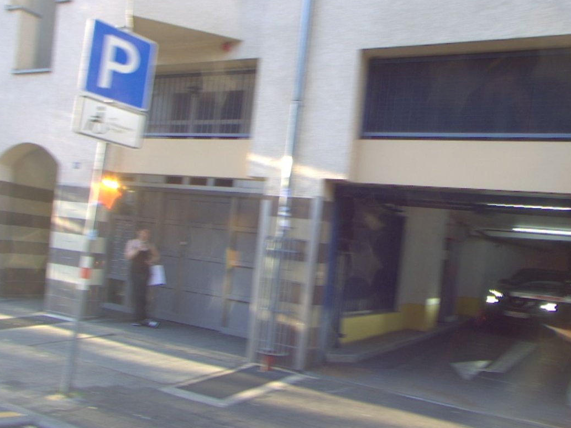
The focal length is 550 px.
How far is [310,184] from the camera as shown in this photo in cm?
673

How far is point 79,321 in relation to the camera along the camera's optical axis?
862cm

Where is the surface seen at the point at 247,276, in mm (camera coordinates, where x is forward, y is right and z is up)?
(8788, -596, -982)

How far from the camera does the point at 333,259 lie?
699 cm

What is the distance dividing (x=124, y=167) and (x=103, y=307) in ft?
9.98

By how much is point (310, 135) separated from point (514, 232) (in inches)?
364

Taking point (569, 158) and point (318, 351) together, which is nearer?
point (569, 158)

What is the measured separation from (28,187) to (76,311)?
11.1 ft

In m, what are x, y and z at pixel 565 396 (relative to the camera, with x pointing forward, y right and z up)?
(6.53, 3.58, -2.23)

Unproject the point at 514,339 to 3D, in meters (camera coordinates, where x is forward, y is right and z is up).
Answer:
(11.47, 5.04, -2.66)

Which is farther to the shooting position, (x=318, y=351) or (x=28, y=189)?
(x=28, y=189)

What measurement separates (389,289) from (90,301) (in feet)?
16.9

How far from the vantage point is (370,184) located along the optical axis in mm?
6470

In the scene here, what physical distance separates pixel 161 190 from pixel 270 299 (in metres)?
4.04

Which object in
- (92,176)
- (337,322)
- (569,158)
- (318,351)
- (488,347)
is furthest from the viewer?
(488,347)

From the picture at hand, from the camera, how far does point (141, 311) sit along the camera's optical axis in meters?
8.65

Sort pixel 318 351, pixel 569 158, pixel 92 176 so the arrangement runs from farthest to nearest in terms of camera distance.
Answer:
pixel 92 176 > pixel 318 351 > pixel 569 158

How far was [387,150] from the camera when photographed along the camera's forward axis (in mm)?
6408

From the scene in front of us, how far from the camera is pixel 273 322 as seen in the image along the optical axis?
6.56 metres

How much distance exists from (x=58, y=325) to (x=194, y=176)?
3.03 m

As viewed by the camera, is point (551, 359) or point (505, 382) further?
point (551, 359)

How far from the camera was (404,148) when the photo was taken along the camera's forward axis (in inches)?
248

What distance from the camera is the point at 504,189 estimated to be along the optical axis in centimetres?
568
